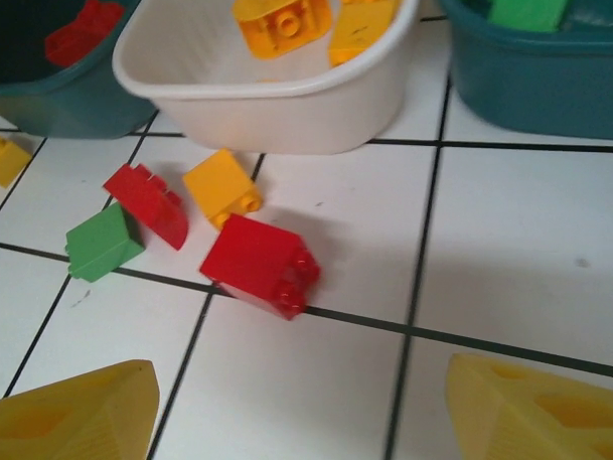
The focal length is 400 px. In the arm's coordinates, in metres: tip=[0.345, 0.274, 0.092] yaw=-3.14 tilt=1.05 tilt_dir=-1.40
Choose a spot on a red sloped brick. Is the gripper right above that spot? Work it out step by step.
Red sloped brick: pixel (150, 203)
Where the gripper would land: (356, 420)
Error right in the image ≈ -0.091 m
Error up in the image ≈ 0.102 m
Image right, in the arm's axes = (cos(yaw), sin(yaw)) = (cos(-3.14), sin(-3.14)) = (-1.000, -0.002)
Image up, in the arm's axes = (-sin(yaw), cos(yaw)) = (0.002, -1.000)
Move = error right × image right + error up × image up = -0.091 × (-1.000, -0.002) + 0.102 × (0.002, -1.000) = (0.091, -0.102) m
Goal = tip + move = (0.345, 0.274) + (0.091, -0.102) = (0.436, 0.172) m
Length of the move = √(0.091² + (-0.102)²) = 0.137 m
Lined up (within 0.02 m)? 0.137 ≥ 0.02, so no
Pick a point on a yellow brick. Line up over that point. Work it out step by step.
Yellow brick: pixel (222, 186)
Where the gripper would land: (356, 420)
Error right in the image ≈ -0.059 m
Error up in the image ≈ 0.117 m
Image right, in the arm's axes = (cos(yaw), sin(yaw)) = (cos(-3.14), sin(-3.14)) = (-1.000, -0.002)
Image up, in the arm's axes = (-sin(yaw), cos(yaw)) = (0.002, -1.000)
Move = error right × image right + error up × image up = -0.059 × (-1.000, -0.002) + 0.117 × (0.002, -1.000) = (0.059, -0.117) m
Goal = tip + move = (0.345, 0.274) + (0.059, -0.117) = (0.404, 0.157) m
Length of the move = √(0.059² + (-0.117)²) = 0.131 m
Lined up before the move (within 0.02 m)? 0.131 ≥ 0.02, so no
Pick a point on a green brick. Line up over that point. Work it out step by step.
Green brick: pixel (103, 241)
Where the gripper would land: (356, 420)
Error right in the image ≈ -0.132 m
Error up in the image ≈ 0.096 m
Image right, in the arm's axes = (cos(yaw), sin(yaw)) = (cos(-3.14), sin(-3.14)) = (-1.000, -0.002)
Image up, in the arm's axes = (-sin(yaw), cos(yaw)) = (0.002, -1.000)
Move = error right × image right + error up × image up = -0.132 × (-1.000, -0.002) + 0.096 × (0.002, -1.000) = (0.132, -0.096) m
Goal = tip + move = (0.345, 0.274) + (0.132, -0.096) = (0.477, 0.178) m
Length of the move = √(0.132² + (-0.096)²) = 0.163 m
Lined up before the move (within 0.02 m)? 0.163 ≥ 0.02, so no
